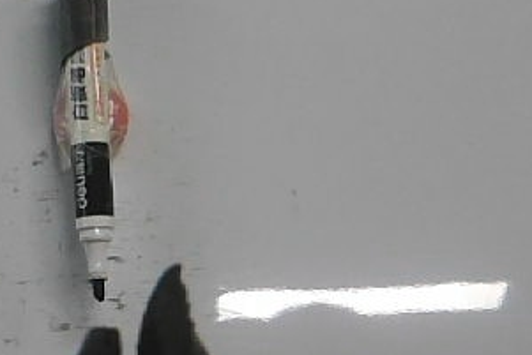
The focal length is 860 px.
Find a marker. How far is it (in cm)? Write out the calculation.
Pixel: (85, 124)
Edges: (52, 120), (128, 120)
Apparent size = 128 - 52 = 76 px
Real size ≈ 3.0 cm
Depth = focal length * real size / apparent size = 860 * 3.0 / 76 = 33.9 cm
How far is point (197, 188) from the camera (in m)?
0.34
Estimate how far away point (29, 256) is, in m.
0.34
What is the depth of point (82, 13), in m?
0.33
